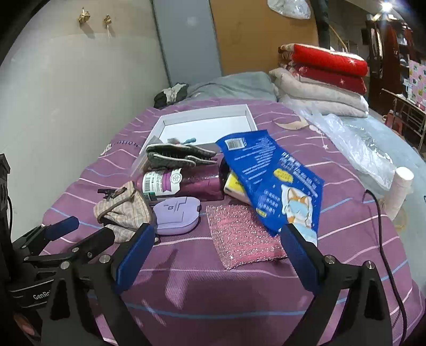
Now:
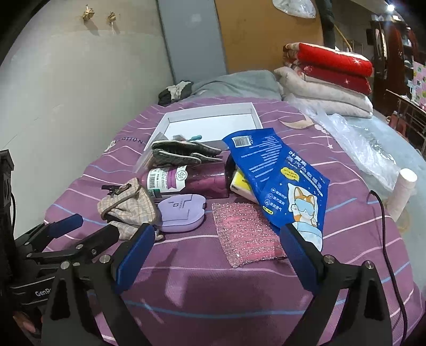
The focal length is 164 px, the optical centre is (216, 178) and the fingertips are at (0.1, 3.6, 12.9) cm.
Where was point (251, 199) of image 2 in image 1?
[245, 201]
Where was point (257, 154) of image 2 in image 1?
[250, 156]
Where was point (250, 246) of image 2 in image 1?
[243, 248]
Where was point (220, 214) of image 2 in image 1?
[214, 216]
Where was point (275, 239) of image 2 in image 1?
[269, 240]
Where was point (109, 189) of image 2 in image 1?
[105, 192]
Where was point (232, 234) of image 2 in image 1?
[226, 236]
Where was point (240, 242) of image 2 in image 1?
[233, 244]
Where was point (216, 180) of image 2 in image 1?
[211, 182]
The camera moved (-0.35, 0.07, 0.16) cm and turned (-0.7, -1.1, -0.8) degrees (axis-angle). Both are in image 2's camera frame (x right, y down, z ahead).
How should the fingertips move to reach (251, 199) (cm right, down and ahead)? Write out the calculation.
Match in image 1: (245, 201)
Lens distortion: small
Without the rotation = (245, 201) rotated by (0.7, 1.1, 0.8) degrees = (248, 199)
Parallax in x = 248 - 251 = -3 px, too small to triangulate
Depth by eye ≈ 17.1 cm
Right of the camera ≈ 3.8 cm
Down from the camera ≈ 2.2 cm
Offset = (right, down, depth) - fingertips = (3.8, 2.2, 17.1) - (0.1, 3.6, 12.9) = (3.7, -1.4, 4.2) cm
Is that point where the fingertips would close? no
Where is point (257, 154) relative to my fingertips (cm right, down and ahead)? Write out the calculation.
Match in image 1: (250, 156)
Lens distortion: small
Without the rotation = (250, 156) rotated by (0.7, 1.1, 0.8) degrees = (254, 154)
Parallax in x = 254 - 257 = -3 px, too small to triangulate
Depth by eye ≈ 18.4 cm
Right of the camera = (x - centre x) * depth / focal length = (257 - 216) * 18.4 / 164 = 4.6 cm
Down from the camera = (y - centre y) * depth / focal length = (154 - 178) * 18.4 / 164 = -2.7 cm
Offset = (right, down, depth) - fingertips = (4.6, -2.7, 18.4) - (0.1, 3.6, 12.9) = (4.5, -6.3, 5.5) cm
Is that point where the fingertips would close? no
